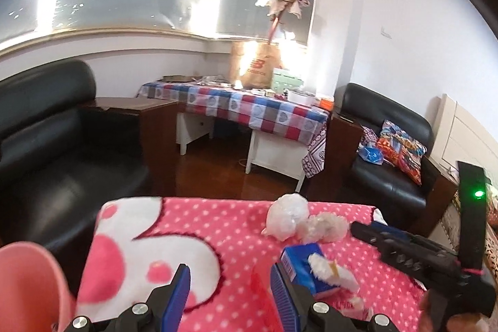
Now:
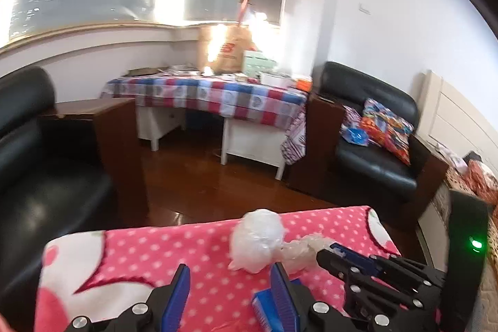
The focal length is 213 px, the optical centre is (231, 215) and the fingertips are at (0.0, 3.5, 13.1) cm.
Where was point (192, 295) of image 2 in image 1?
[233, 248]
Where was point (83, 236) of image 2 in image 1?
[142, 199]
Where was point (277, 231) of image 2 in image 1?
[304, 211]
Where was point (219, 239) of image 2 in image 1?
[257, 212]
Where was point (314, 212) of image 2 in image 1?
[330, 204]
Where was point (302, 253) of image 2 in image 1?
[323, 228]
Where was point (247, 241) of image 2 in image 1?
[281, 214]
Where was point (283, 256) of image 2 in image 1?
[307, 229]
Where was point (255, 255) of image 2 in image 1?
[284, 226]
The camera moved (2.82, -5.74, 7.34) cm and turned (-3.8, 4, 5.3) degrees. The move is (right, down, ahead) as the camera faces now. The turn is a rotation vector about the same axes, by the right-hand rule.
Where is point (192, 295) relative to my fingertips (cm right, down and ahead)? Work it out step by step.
In image 1: (233, 248)
Lens distortion: too large to triangulate
Estimated depth ~ 21.0 cm
Right of the camera ~ -4.2 cm
Down from the camera ~ 8.4 cm
Offset = (right, down, depth) - fingertips = (-4.2, 8.4, 21.0) - (0.0, 3.5, 13.1) = (-4.2, 4.9, 7.9) cm
Would closing now pinch that exact spot? no
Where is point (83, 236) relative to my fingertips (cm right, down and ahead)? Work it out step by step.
In image 1: (142, 199)
Lens distortion: too large to triangulate
Estimated depth ~ 22.4 cm
Right of the camera ~ -19.0 cm
Down from the camera ~ 2.6 cm
Offset = (right, down, depth) - fingertips = (-19.0, 2.6, 22.4) - (0.0, 3.5, 13.1) = (-19.0, -0.9, 9.3) cm
Would closing now pinch that exact spot? no
